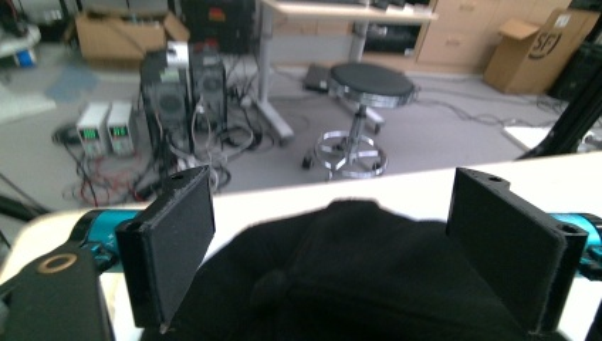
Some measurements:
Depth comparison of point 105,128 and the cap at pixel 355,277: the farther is point 105,128.
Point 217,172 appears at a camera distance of 1.32 m.
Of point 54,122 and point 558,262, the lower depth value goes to point 558,262.
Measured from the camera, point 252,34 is 2.44 m away.
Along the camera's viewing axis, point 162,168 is 1.25 m out.
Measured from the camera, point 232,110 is 1.75 m away.
